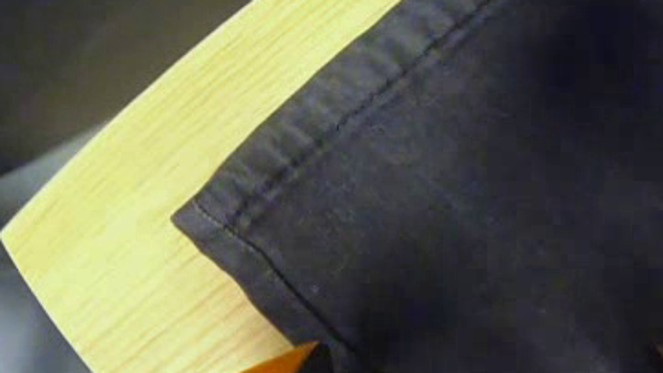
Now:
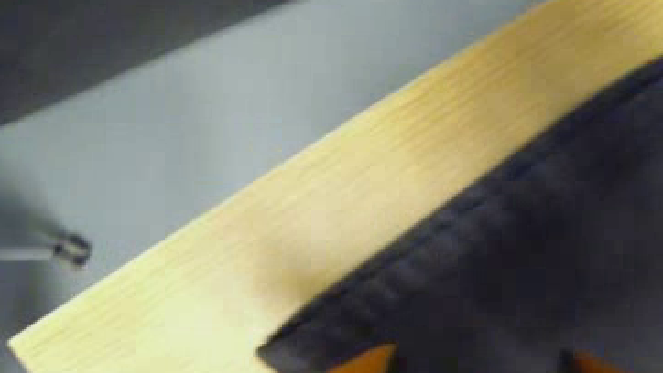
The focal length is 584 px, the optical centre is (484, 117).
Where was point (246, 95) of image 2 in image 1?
hidden
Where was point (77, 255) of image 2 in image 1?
hidden
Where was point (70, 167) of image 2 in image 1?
hidden
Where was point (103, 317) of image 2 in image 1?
[89, 183]
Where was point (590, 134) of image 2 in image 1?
out of view
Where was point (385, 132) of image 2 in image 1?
out of view
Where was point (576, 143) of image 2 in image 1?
out of view
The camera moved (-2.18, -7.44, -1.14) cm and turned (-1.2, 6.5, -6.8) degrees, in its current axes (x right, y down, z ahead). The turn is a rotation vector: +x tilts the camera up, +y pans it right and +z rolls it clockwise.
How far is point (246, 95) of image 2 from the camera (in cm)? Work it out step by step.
Match in image 1: hidden, so can't triangulate
Depth by eye ≈ 87.0 cm
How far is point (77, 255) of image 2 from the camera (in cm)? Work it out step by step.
Match in image 1: hidden, so can't triangulate
Depth by eye ≈ 79.4 cm
